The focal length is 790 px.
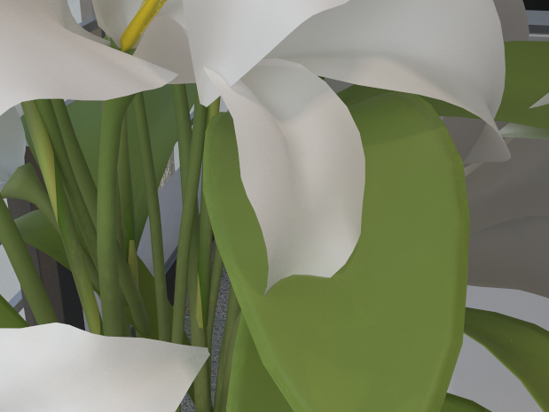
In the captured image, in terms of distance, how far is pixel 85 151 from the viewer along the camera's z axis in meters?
0.45

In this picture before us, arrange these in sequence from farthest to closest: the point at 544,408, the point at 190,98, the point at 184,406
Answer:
the point at 184,406
the point at 190,98
the point at 544,408

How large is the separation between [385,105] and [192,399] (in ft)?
0.83

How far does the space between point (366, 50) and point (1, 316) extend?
0.21 metres

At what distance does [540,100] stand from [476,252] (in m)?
0.09

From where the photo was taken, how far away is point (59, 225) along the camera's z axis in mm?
293

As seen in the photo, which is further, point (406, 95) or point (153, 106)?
point (153, 106)

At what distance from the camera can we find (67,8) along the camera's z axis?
19 centimetres

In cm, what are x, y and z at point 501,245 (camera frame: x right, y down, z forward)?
(9, 2, 33)

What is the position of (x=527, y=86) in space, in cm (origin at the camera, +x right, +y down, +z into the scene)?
(9, -4, 27)

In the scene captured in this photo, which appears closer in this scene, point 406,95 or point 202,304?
point 406,95

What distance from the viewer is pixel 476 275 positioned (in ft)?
1.10

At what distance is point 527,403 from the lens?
755 mm

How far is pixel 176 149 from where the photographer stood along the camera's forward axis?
7.82 feet

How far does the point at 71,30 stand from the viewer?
194 mm

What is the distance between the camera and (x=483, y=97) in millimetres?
210

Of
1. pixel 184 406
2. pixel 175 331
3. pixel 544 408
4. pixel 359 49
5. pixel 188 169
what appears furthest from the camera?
pixel 184 406

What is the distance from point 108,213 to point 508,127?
0.44 feet

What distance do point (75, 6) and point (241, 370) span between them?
2001mm

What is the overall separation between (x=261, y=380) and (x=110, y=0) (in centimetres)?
11

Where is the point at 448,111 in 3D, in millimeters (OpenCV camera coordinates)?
(57, -31, 258)

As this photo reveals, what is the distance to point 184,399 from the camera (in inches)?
19.2
